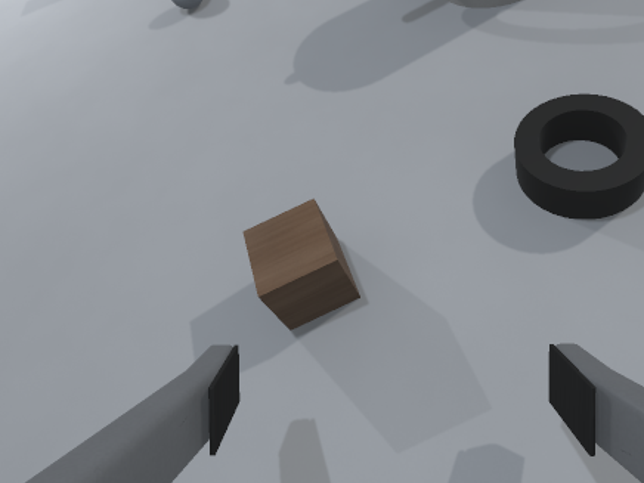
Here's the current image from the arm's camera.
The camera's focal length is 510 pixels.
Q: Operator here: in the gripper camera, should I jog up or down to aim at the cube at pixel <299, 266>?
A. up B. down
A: A. up
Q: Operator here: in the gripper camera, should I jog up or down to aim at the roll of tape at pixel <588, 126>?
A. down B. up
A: B. up
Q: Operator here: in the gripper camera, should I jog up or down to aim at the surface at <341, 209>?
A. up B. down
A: A. up
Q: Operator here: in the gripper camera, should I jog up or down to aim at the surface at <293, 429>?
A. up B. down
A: B. down
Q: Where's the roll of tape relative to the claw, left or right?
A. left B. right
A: B. right
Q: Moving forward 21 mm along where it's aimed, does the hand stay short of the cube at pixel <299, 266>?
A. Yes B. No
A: A. Yes
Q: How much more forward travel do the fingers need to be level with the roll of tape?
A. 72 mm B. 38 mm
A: A. 72 mm
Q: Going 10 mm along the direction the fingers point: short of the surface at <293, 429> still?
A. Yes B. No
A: A. Yes
